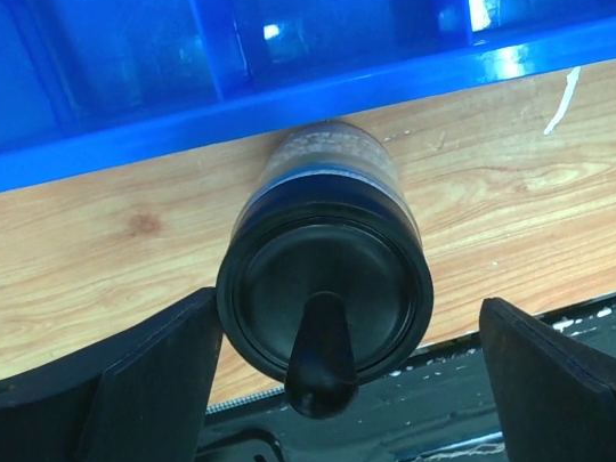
The distance from the camera to the surface at (6, 241) is 26.0 cm.
The distance between the lens and the surface at (372, 343) is 14.1 cm.
The surface at (54, 143) appears at a camera distance of 15.0 cm.
